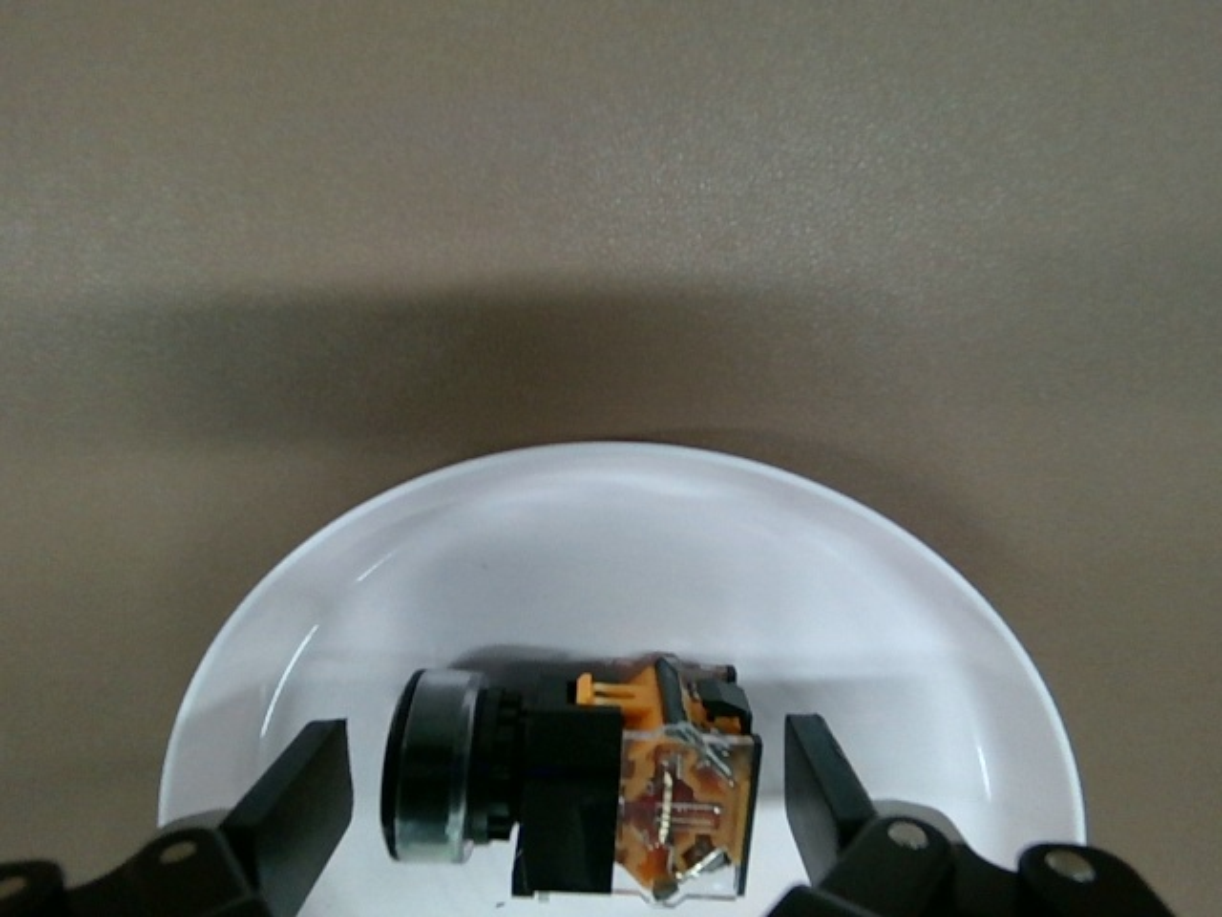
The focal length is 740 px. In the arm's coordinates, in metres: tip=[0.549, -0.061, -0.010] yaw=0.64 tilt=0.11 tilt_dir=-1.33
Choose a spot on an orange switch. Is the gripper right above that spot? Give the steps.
Orange switch: at (575, 784)
Spot straight below the gripper: (566, 730)
Error right in the image ≈ 0.005 m
Error up in the image ≈ 0.010 m, after correcting for the viewing angle (in raw pixels, the point is below the landing spot)
Image right, in the arm's axes = (cos(yaw), sin(yaw)) = (cos(0.64), sin(0.64)) = (0.802, 0.597)
Image up, in the arm's axes = (-sin(yaw), cos(yaw)) = (-0.597, 0.802)
Move = error right × image right + error up × image up = 0.005 × (0.802, 0.597) + 0.010 × (-0.597, 0.802) = (-0.002, 0.011) m
New position = tip + move = (0.549, -0.061) + (-0.002, 0.011) = (0.547, -0.050) m
Length of the move = √((-0.002)² + 0.011²) = 0.011 m
Lined up (within 0.02 m)? 0.011 < 0.02, so yes
